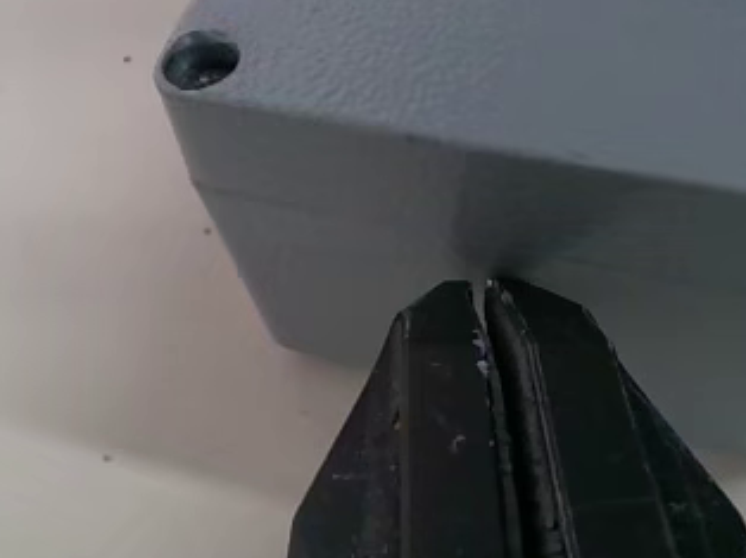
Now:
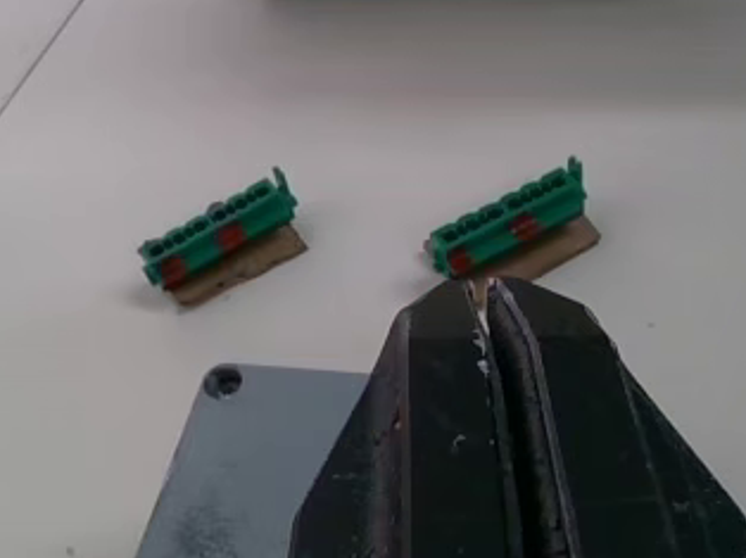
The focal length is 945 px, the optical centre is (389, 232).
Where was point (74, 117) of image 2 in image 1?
out of view
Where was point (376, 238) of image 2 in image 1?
out of view
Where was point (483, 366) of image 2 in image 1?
on the gripper
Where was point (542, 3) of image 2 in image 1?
out of view
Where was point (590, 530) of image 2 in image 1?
on the gripper
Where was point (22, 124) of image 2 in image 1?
out of view
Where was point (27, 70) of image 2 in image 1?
out of view
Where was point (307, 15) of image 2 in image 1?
out of view
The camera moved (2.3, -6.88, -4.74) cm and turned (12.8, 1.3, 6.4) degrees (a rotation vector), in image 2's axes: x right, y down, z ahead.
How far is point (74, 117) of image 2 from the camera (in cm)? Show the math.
In image 1: out of view, so can't triangulate
Estimated depth ≈ 34.9 cm
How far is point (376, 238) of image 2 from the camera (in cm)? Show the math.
In image 1: out of view, so can't triangulate
Estimated depth ≈ 28.5 cm
